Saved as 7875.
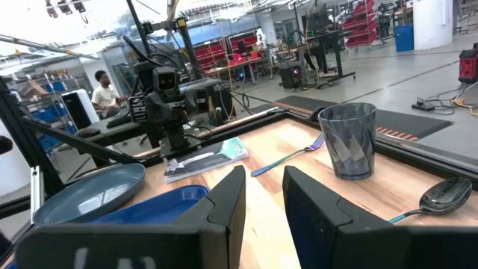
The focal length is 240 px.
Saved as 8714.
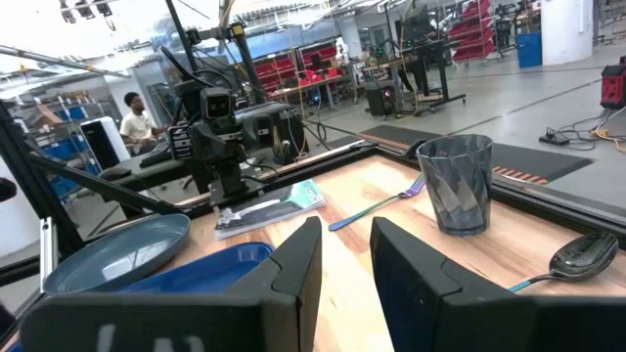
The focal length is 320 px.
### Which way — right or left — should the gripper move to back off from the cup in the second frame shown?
Left.

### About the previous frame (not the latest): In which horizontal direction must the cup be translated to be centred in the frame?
Left.

